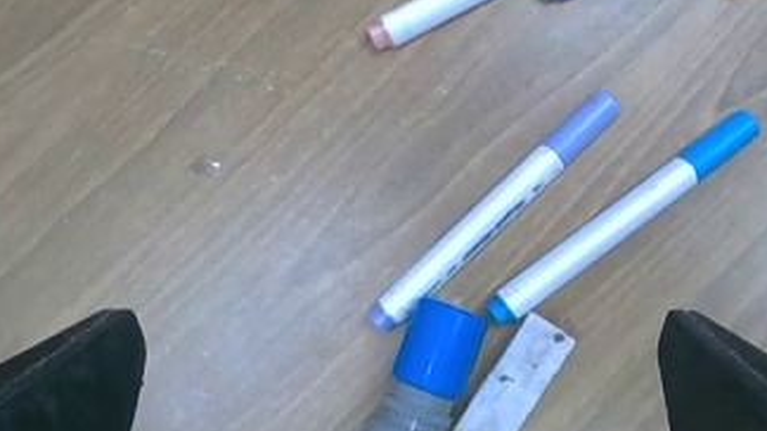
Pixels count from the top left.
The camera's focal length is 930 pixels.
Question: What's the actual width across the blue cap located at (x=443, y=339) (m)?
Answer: 0.027 m

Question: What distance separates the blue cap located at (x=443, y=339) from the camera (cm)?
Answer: 32.8 cm

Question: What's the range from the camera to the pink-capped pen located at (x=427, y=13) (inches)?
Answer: 13.9 in

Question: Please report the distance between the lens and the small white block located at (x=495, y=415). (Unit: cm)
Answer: 34.1 cm

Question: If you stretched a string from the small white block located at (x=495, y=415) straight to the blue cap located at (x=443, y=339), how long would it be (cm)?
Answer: 3.8 cm

